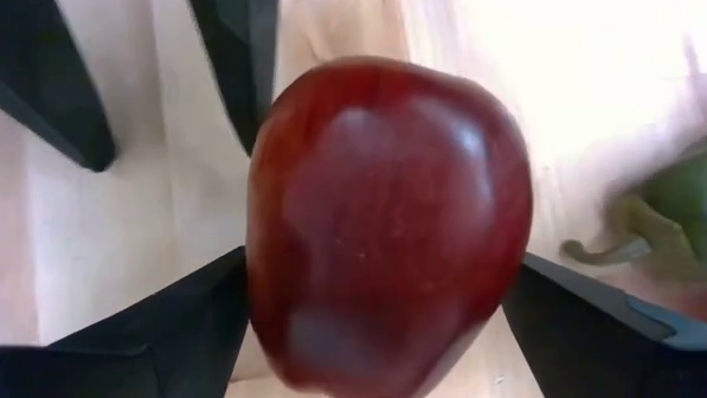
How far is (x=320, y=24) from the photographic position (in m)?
0.14

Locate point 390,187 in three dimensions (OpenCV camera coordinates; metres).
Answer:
(0.006, -0.002, 0.067)

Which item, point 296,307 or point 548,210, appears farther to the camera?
point 548,210

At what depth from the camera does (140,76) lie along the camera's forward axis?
0.13 m

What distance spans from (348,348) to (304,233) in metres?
0.02

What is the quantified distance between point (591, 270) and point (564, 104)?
5.8 centimetres

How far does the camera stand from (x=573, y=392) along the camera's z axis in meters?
0.08

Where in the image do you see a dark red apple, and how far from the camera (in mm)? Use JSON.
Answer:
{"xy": [386, 216], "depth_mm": 67}

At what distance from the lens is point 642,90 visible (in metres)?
0.14

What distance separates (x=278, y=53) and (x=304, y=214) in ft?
0.28

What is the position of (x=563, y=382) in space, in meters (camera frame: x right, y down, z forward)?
(0.047, 0.041, 0.086)

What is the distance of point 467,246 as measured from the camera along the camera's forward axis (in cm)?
6.7

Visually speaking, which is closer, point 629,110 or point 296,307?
point 296,307

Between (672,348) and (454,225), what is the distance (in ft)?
0.13

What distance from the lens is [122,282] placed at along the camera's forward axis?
0.12m

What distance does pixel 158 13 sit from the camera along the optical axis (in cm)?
13.2

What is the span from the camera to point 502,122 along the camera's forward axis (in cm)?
7.2
